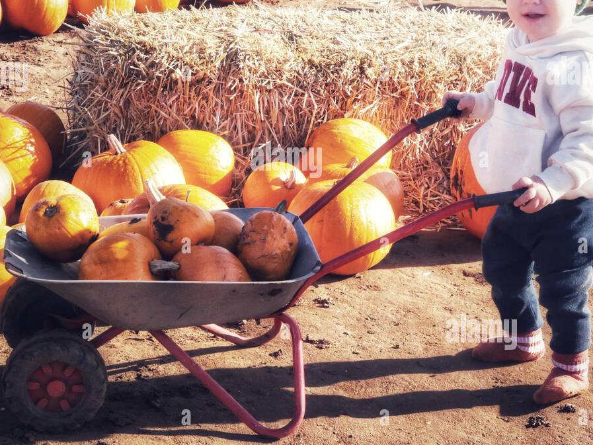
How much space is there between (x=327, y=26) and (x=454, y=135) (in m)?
1.06

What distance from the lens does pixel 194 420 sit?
10.1ft

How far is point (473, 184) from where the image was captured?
4.42 m

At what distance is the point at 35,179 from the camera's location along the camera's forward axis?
15.3ft

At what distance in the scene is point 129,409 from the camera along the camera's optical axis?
311 centimetres

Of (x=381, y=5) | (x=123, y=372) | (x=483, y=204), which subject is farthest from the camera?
(x=381, y=5)

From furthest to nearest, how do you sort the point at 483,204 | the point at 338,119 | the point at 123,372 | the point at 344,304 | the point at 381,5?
the point at 381,5 > the point at 338,119 > the point at 344,304 > the point at 123,372 > the point at 483,204

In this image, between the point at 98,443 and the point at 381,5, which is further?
the point at 381,5

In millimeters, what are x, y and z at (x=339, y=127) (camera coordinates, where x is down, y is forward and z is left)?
(-546, 4658, -246)

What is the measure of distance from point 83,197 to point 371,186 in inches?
66.2

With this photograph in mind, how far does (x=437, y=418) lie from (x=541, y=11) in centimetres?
156

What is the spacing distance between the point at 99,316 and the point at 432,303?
69.8 inches

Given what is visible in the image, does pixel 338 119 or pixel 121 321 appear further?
pixel 338 119

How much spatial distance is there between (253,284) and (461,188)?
221 cm

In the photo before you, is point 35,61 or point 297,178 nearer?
point 297,178

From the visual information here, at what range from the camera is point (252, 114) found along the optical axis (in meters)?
4.77

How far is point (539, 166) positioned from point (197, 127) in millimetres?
2397

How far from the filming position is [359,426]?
310 centimetres

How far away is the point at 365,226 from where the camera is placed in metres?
4.06

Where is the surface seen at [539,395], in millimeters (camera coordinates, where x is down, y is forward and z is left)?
(680, 3256, -957)

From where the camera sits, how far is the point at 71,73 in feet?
17.1

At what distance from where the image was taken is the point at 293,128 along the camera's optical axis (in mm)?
4865

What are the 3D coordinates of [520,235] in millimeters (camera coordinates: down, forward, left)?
(48, 3197, -875)
